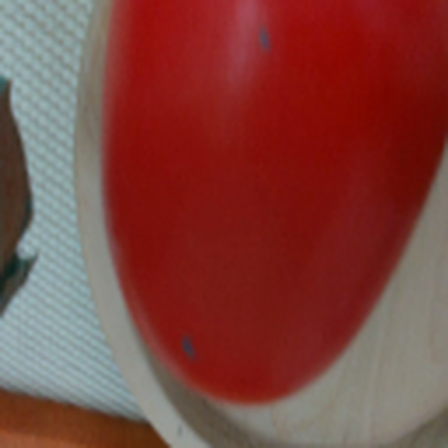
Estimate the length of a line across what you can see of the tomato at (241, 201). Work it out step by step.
Physical size ≈ 4.0 cm
Opposite edges: (106, 201), (421, 201)
Size in pixels = 421 - 106 = 315 px
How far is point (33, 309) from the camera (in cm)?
11.5
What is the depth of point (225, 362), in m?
0.06
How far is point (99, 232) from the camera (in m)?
0.09
